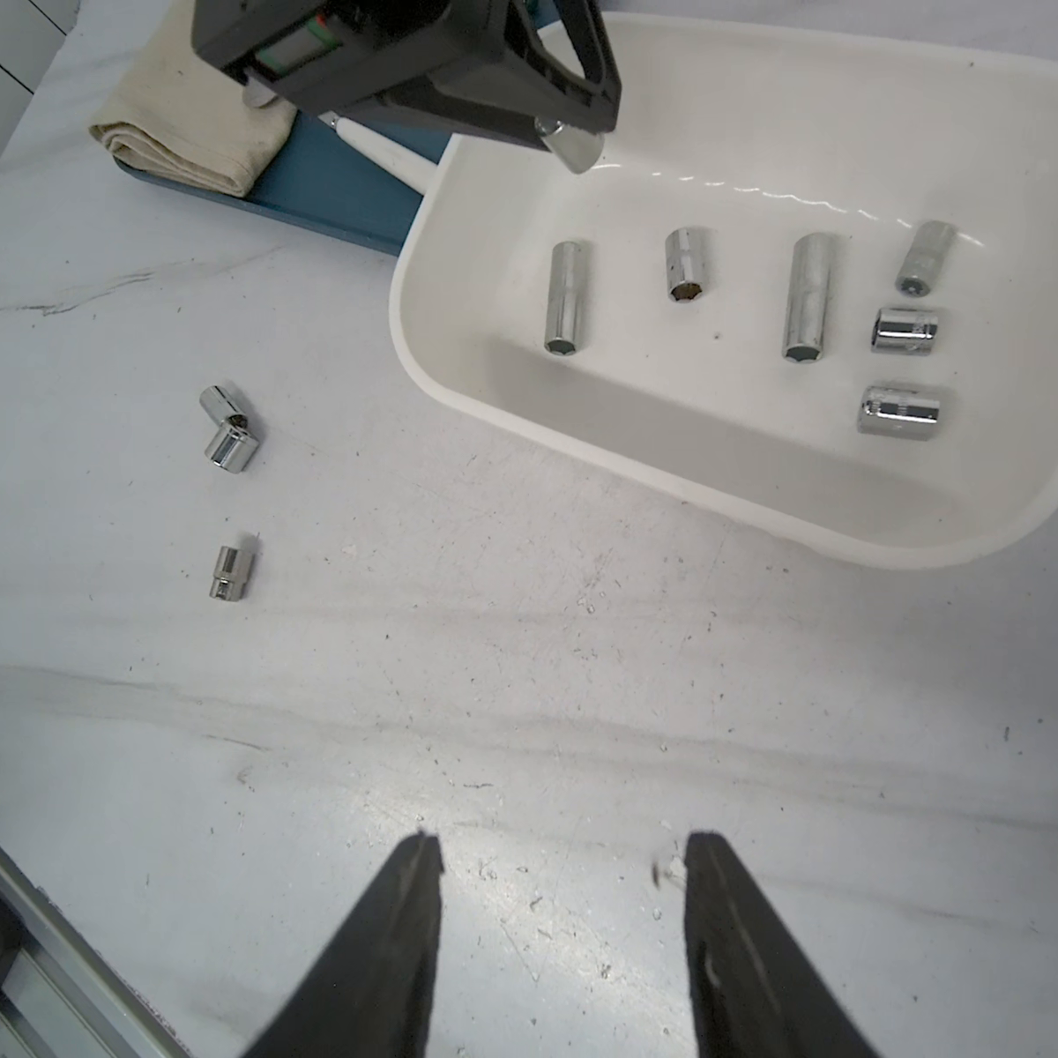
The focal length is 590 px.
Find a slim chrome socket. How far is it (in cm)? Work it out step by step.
Pixel: (810, 258)
Endpoints: (800, 361), (816, 233)
Apparent span = sqrt((816 - 800)^2 + (361 - 233)^2) = 129 px
Actual span: about 5.4 cm
Distance = focal length * actual span / apparent span = 590 * 5.4 / 129 = 24.7 cm
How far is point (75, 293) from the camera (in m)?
0.400
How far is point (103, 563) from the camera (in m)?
0.345
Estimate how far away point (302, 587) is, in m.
0.306
